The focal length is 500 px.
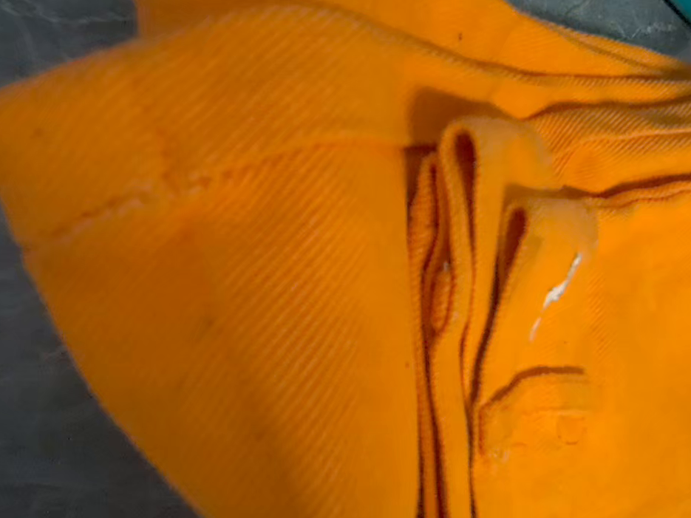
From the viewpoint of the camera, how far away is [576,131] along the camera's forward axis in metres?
0.14

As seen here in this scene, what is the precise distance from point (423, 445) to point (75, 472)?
77 millimetres

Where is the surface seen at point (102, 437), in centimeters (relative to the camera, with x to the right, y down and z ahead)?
(-5.4, 3.7, 10.7)

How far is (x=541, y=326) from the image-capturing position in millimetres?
136

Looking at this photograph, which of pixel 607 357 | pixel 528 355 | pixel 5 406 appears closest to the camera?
pixel 5 406

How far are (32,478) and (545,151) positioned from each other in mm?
144

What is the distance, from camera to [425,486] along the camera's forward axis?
11.1 centimetres

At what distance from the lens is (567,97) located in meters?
0.15

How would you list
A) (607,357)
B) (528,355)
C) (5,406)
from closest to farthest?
(5,406), (528,355), (607,357)

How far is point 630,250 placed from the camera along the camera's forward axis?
158 mm

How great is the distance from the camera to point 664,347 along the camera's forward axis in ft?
0.57

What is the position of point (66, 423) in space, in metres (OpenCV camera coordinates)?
(-0.060, 0.033, 0.104)

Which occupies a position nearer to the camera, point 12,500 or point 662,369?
point 12,500

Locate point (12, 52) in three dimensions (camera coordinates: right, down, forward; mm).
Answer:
(-64, -37, 99)

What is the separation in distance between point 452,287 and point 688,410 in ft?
0.46

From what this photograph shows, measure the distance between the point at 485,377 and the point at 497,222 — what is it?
0.04m

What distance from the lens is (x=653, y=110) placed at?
0.537ft

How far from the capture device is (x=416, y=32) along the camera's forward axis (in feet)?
0.39

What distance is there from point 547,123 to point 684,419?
0.13 meters

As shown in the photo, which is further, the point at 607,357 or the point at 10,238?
the point at 607,357

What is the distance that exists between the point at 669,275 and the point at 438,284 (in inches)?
4.19

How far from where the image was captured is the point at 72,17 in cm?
10.4

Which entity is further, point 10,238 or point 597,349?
point 597,349
